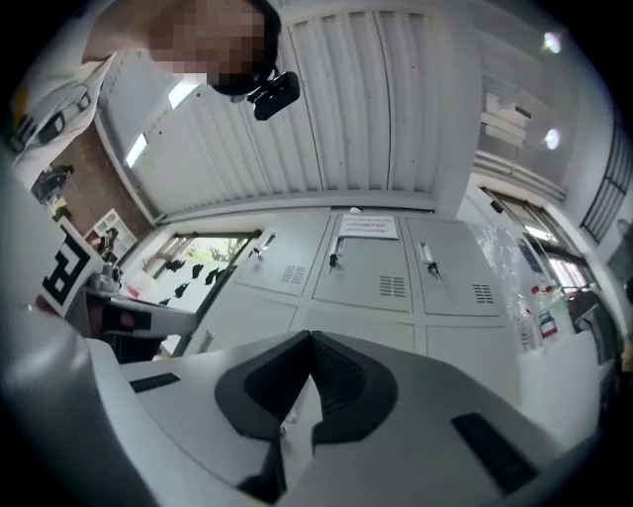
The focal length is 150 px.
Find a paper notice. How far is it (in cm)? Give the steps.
Position in the image: (366, 227)
Edges: (340, 225), (396, 228)
Size in pixels = √((396 − 340)² + (228 − 225)²) = 56 px
True size ≈ 21.9 cm
Depth = focal length × true size ÷ size in pixels = 150 × 21.9 ÷ 56 = 58.7 cm
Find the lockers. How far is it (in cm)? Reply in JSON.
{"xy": [376, 268], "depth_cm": 42.0}
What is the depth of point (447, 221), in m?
0.504
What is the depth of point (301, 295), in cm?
40.8
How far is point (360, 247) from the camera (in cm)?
49.4
